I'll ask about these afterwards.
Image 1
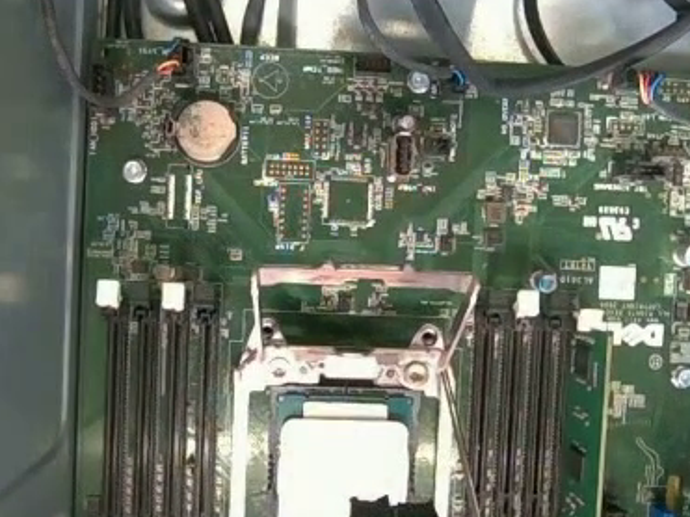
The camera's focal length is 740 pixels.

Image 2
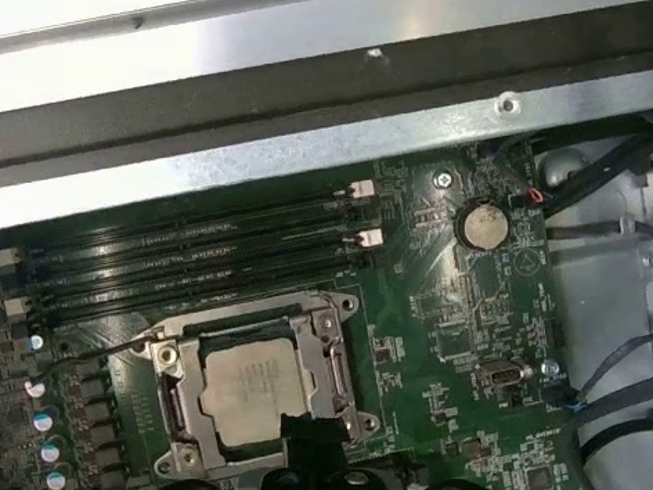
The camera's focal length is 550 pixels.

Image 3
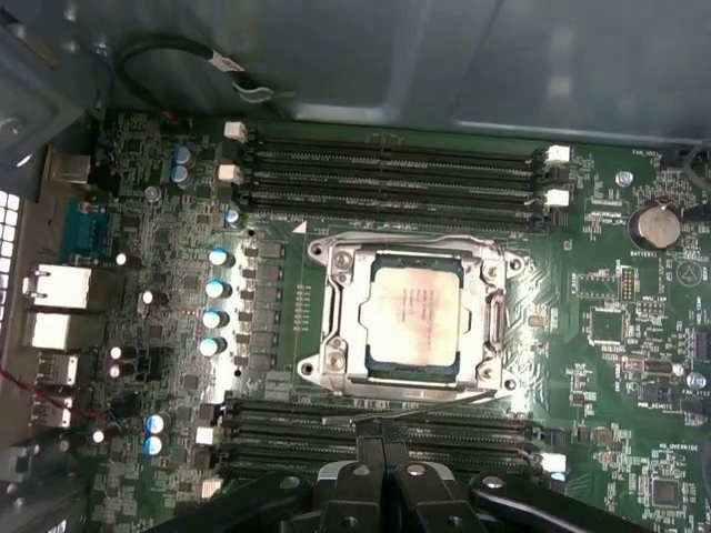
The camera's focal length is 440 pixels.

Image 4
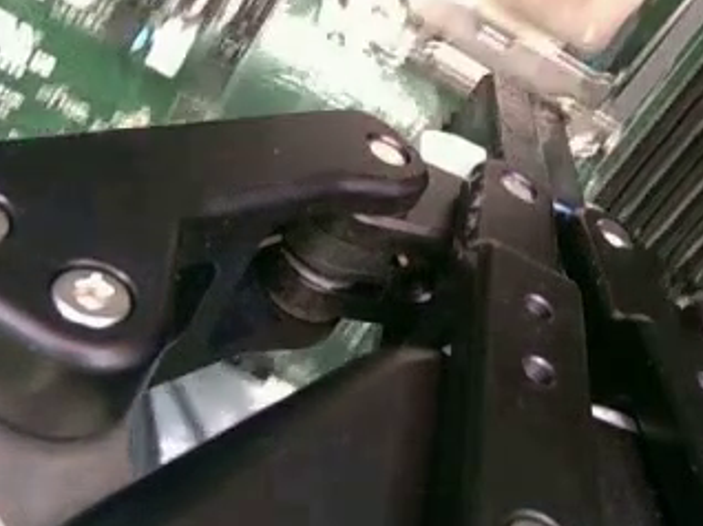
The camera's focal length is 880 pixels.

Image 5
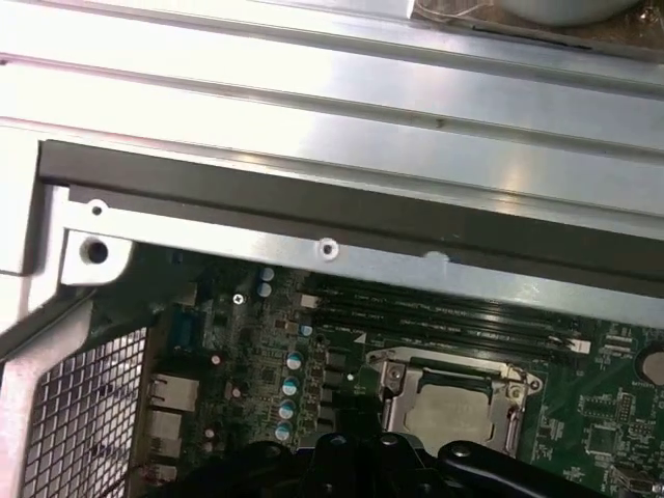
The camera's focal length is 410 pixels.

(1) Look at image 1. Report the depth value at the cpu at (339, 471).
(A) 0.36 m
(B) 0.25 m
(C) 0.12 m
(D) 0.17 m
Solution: (B)
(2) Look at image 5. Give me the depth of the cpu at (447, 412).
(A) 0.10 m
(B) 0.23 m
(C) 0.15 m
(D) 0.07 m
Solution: (B)
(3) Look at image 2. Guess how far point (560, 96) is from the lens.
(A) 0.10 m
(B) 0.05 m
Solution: (A)
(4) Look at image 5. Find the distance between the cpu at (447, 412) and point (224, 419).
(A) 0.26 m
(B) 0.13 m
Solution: (B)
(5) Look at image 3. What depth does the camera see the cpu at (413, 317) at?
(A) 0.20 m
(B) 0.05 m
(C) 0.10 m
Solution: (A)
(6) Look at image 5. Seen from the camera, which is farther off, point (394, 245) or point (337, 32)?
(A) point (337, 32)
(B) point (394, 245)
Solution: (A)
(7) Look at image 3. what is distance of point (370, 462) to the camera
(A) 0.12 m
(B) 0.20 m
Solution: (A)
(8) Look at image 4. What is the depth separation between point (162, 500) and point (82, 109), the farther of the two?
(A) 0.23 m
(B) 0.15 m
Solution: (B)
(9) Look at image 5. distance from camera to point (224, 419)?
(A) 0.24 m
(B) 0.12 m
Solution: (A)
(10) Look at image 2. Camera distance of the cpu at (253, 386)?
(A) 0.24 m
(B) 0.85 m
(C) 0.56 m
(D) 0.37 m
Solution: (A)
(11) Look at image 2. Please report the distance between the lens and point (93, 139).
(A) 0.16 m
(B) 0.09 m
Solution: (B)
